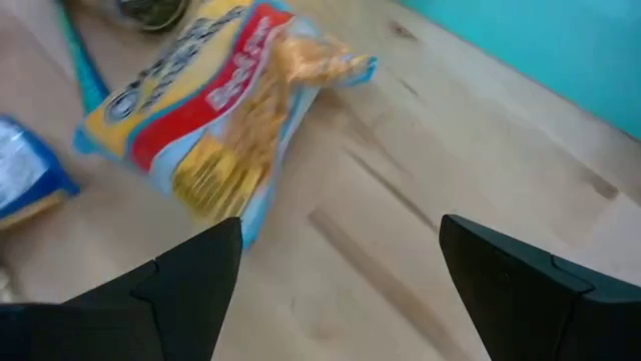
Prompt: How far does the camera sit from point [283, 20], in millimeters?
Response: 155 millimeters

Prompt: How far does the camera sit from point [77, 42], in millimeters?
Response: 215 millimeters

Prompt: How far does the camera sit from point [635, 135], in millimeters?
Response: 179 millimeters

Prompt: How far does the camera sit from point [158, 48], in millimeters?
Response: 211 millimeters

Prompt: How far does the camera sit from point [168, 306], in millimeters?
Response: 64 millimeters

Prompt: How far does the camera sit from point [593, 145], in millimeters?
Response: 182 millimeters

